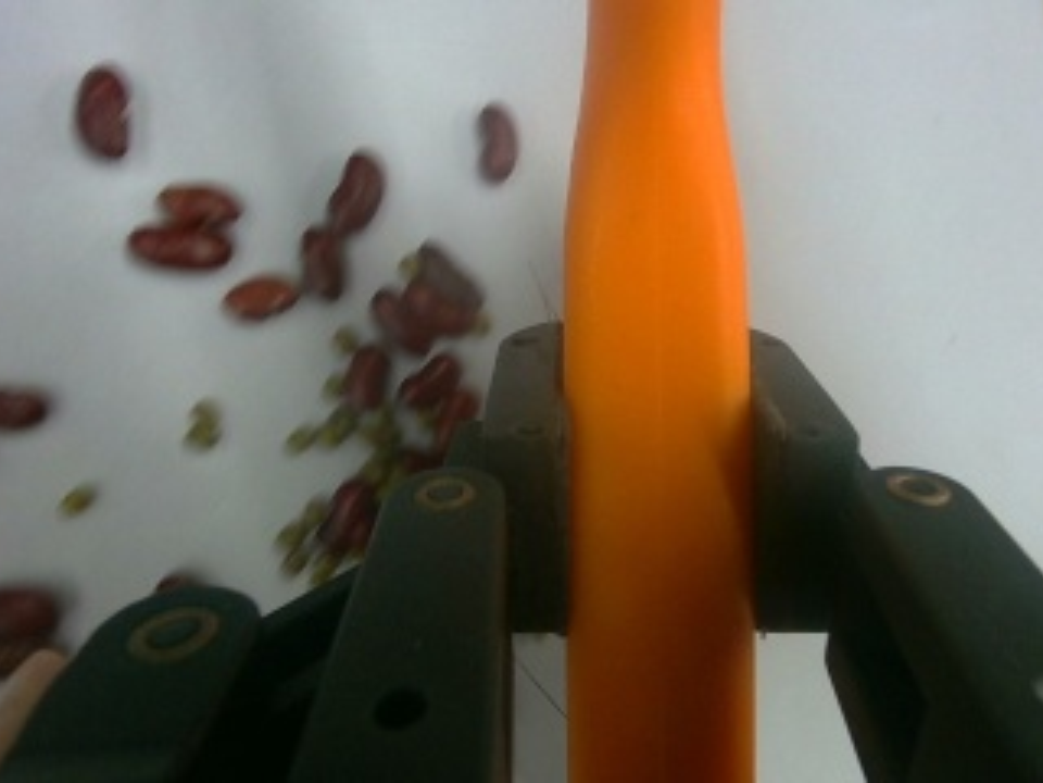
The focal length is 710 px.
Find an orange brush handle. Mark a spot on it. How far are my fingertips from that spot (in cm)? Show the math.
Where the fingertips would meet: at (641, 432), depth ≈ 11.2 cm
Orange brush handle: at (656, 324), depth ≈ 7.1 cm
Ahead = object depth - fingertip depth = 7.1 - 11.2 = -4.1 cm
Right of the fingertips ≈ -0.2 cm
Down from the fingertips ≈ -1.3 cm
Straight-line distance = sqrt(ahead^2 + right^2 + down^2) = sqrt((-4.1)^2 + (-0.2)^2 + (-1.3)^2) = 4.3 cm
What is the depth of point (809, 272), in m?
0.207
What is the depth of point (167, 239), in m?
0.132
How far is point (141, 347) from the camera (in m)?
0.130
